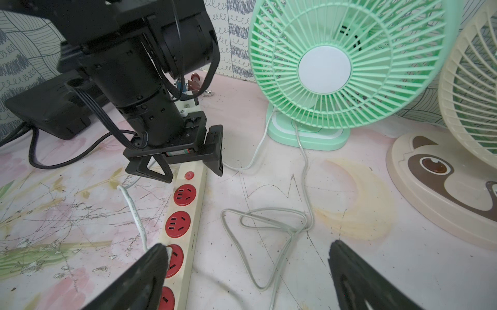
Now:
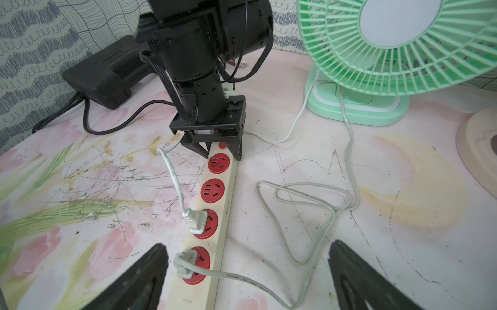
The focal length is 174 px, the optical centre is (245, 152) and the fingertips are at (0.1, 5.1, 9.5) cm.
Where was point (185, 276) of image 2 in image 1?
out of view
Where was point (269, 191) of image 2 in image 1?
[234, 219]
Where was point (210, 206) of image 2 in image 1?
[175, 241]
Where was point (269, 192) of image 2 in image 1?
[234, 219]
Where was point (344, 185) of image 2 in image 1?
[301, 207]
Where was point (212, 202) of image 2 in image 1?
[177, 237]
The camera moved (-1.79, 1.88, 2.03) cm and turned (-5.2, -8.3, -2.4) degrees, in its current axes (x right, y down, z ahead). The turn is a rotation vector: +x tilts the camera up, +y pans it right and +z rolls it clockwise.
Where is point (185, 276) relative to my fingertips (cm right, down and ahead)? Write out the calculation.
Same point in image 1: out of view, so can't triangulate
Estimated depth ≈ 19.4 cm
Right of the camera ≈ -6.8 cm
Down from the camera ≈ 12.9 cm
Offset = (right, down, depth) - fingertips = (-6.8, 12.9, 19.4) - (0.1, 5.1, 9.5) = (-6.9, 7.8, 9.9) cm
Would closing now pinch that exact spot? no
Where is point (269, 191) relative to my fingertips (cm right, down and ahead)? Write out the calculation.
Same point in image 1: (234, 219)
Lens distortion: small
With the camera's turn undone = (234, 219) rotated by (5.2, 8.3, 2.4) degrees = (257, 201)
Disparity in x = 257 - 269 = -12 px
Pixels from centre = 257 - 245 = 12 px
Depth = (focal length · move right - pixels from centre · move ahead) / disparity = (174 · (-1.79) - 12 · 2.03) / (-12) = (-311.46 - 24.36) / (-12) = -335.82 / (-12) = 28.0 cm
Right of the camera ≈ 3.7 cm
Down from the camera ≈ 5.9 cm
Offset = (right, down, depth) - fingertips = (3.7, 5.9, 28.0) - (0.1, 5.1, 9.5) = (3.6, 0.8, 18.5) cm
Would closing now pinch that exact spot? no
